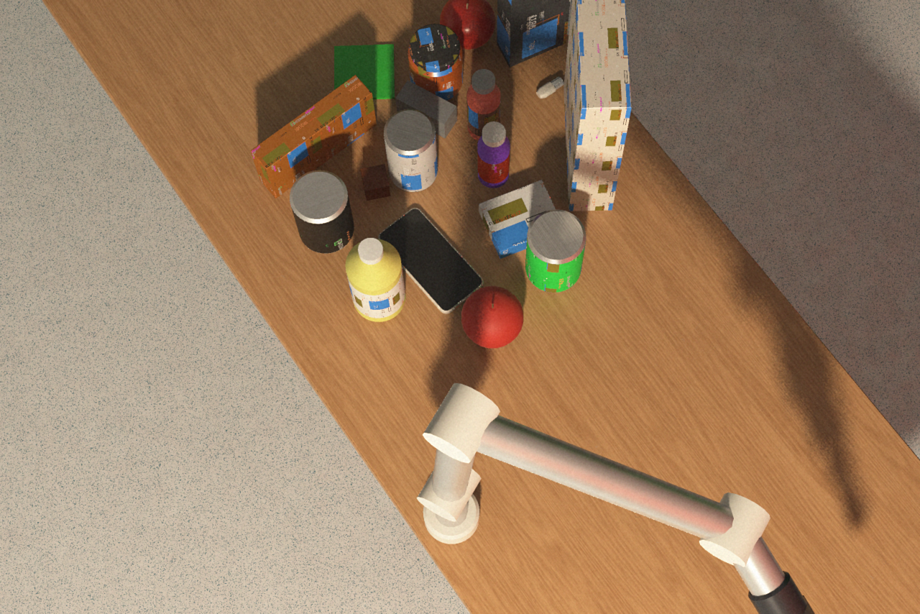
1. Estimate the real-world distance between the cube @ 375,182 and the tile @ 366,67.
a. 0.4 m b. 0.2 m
b
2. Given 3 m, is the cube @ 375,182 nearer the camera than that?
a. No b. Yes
b
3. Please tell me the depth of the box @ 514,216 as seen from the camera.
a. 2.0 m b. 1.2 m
a
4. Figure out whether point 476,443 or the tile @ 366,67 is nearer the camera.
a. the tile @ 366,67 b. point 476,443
b
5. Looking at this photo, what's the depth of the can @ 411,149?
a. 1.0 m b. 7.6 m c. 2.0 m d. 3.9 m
c
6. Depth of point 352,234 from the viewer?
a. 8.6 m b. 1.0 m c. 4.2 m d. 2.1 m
d
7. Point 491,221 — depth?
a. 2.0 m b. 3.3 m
a
